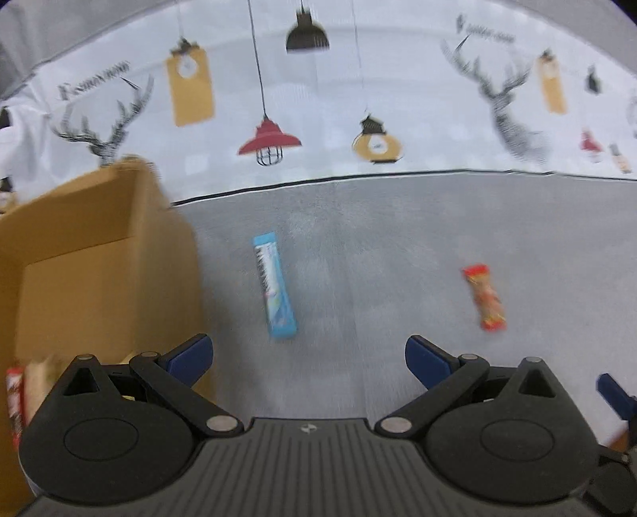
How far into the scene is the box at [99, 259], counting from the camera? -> About 10.7 inches.
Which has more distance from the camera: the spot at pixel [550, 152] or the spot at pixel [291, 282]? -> The spot at pixel [550, 152].
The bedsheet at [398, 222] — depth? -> About 12.2 inches.
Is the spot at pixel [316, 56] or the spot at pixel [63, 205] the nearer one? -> The spot at pixel [63, 205].
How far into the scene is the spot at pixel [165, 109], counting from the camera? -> About 13.4 inches.
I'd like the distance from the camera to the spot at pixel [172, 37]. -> About 11.0 inches.
